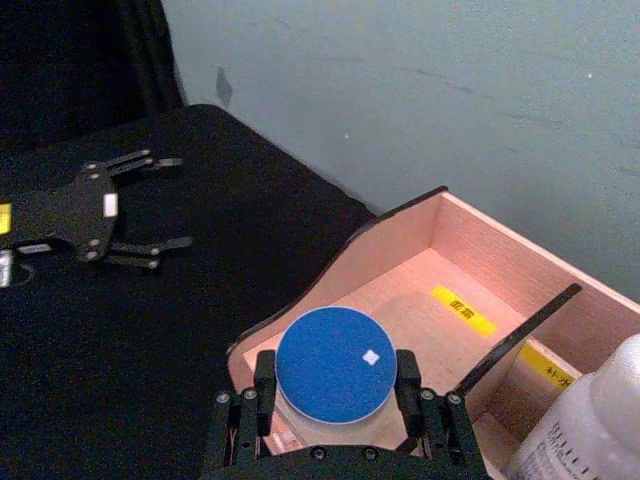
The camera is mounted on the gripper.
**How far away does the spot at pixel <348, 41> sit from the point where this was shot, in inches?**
Maybe 16.2 inches.

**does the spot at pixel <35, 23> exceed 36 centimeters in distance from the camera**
yes

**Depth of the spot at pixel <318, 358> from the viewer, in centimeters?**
The depth is 15.2 centimeters.

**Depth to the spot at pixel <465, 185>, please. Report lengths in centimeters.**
37.2 centimeters or so.

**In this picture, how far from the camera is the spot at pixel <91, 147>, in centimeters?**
The depth is 65.5 centimeters.

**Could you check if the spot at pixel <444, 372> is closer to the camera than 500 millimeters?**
yes

